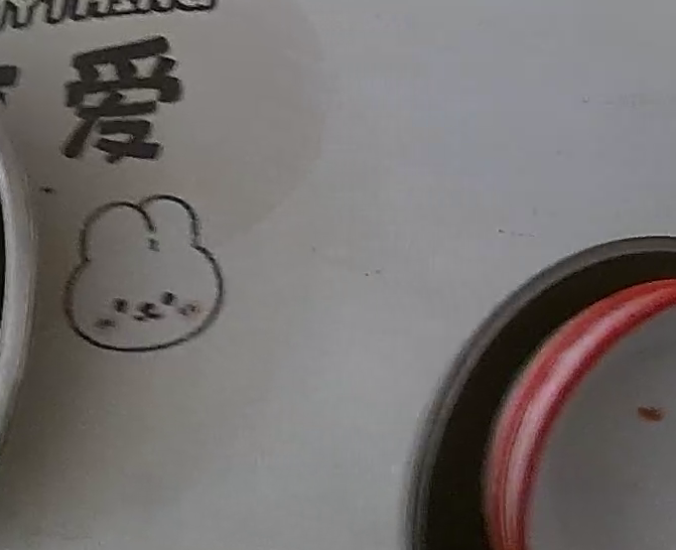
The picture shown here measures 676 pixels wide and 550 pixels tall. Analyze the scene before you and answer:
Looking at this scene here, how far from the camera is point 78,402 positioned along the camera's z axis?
0.185 metres

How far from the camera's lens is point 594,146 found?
224mm

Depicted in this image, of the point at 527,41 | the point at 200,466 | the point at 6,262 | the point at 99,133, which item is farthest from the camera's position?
the point at 527,41

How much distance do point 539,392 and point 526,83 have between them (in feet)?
0.420

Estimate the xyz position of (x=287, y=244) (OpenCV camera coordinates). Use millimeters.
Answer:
(-14, -8, 203)

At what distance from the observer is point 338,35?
8.72 inches

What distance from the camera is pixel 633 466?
0.520ft

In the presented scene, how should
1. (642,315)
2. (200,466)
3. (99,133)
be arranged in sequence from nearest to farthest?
(642,315) → (200,466) → (99,133)

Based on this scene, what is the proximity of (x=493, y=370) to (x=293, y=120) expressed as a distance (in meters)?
0.104

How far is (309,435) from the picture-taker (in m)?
0.190

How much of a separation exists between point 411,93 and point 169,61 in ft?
0.235

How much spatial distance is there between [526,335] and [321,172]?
0.287 feet

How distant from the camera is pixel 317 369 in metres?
0.194

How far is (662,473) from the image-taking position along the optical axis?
15.8 centimetres

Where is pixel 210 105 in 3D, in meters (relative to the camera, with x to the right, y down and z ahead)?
(-0.037, -0.049, 0.211)

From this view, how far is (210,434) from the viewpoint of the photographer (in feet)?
0.612

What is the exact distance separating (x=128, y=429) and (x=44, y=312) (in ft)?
0.127

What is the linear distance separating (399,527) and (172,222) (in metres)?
0.100

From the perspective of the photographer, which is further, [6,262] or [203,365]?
[203,365]

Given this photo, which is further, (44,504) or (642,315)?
(44,504)

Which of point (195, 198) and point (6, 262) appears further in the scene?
point (195, 198)

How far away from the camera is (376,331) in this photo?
0.199m

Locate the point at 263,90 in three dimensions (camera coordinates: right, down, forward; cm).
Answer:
(-2.2, -5.4, 21.4)
